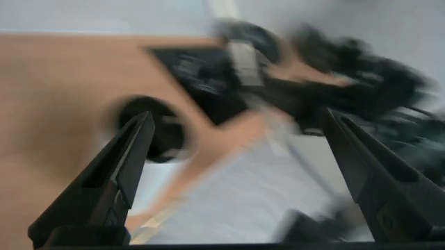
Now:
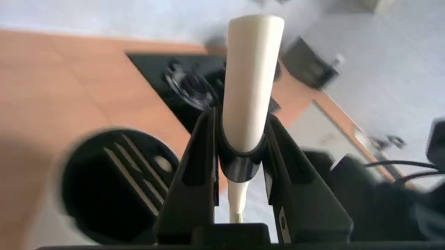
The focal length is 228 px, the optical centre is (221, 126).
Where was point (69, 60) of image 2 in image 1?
[97, 55]
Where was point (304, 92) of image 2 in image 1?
[310, 77]
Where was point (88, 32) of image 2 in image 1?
[110, 32]
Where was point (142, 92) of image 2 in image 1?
[156, 79]
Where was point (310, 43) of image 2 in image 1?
[316, 29]
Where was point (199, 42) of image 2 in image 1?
[204, 35]
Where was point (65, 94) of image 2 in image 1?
[97, 81]
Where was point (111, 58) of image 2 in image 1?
[129, 52]
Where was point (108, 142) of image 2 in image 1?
[131, 102]
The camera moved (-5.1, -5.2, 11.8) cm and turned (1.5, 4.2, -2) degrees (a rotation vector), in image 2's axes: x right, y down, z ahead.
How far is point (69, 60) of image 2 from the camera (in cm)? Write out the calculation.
In image 1: (97, 55)
Lens distortion: small
Without the rotation = (97, 55) rotated by (-1.5, -4.2, 2) degrees = (78, 54)
Parallax in x = 78 - 69 = 9 px, too small to triangulate
Estimated depth ≈ 53.0 cm
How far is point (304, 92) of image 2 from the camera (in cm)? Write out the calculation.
In image 1: (310, 77)
Lens distortion: small
Without the rotation = (310, 77) rotated by (-1.5, -4.2, 2) degrees = (292, 87)
Parallax in x = 292 - 304 = -12 px
Pixels from centre = 292 - 221 = 71 px
Depth = (focal length * move right - pixels from centre * move ahead) / parallax = (228 * (-5.1) - 71 * 11.8) / (-12) = (-1162.8 - 837.8) / (-12) = -2000.6 / (-12) = 166.7 cm
